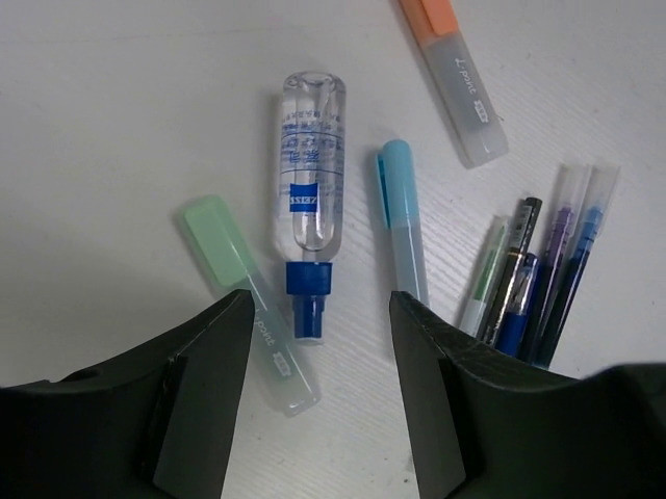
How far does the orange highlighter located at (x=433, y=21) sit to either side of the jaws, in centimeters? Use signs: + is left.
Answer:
-5.9
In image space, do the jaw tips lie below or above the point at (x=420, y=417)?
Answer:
above
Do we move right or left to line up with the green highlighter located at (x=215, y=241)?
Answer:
left
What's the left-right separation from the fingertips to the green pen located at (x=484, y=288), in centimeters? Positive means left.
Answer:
-8.9
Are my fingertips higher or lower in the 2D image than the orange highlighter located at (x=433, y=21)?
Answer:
lower
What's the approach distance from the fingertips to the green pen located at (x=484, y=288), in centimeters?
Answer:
4.7
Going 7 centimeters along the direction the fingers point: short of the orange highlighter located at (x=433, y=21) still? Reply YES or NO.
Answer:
YES
